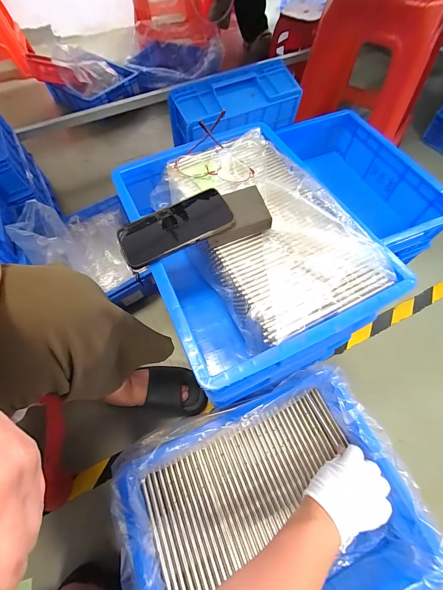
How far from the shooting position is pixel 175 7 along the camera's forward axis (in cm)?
147.4

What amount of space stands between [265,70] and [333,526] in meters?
0.891

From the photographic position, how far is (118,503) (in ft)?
1.280

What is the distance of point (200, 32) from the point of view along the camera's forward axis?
1239mm

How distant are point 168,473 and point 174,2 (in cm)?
220.8

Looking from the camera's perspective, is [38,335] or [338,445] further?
[338,445]

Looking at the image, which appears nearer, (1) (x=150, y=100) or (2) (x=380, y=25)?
(2) (x=380, y=25)

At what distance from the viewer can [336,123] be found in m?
0.691

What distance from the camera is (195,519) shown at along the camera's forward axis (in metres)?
0.424

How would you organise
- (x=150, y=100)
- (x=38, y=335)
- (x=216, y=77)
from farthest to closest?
(x=150, y=100) → (x=216, y=77) → (x=38, y=335)

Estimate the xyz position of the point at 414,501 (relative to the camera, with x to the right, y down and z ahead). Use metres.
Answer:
(0.292, 0.313, 0.389)

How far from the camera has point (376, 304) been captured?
31.6 cm

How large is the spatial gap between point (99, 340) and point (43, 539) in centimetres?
53.8

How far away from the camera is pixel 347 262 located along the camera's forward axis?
0.349 metres

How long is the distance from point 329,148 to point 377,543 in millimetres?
896

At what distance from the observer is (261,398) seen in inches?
17.72

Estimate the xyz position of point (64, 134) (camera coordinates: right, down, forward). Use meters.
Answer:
(-0.714, -0.734, 1.174)

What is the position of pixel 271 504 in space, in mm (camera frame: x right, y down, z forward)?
(85, 356, 438)

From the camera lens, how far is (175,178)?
0.439 meters

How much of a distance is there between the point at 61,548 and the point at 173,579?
302mm

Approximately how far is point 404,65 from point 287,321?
2.808 feet

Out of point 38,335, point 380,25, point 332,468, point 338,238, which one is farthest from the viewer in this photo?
point 380,25

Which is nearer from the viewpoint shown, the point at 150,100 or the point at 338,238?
the point at 338,238
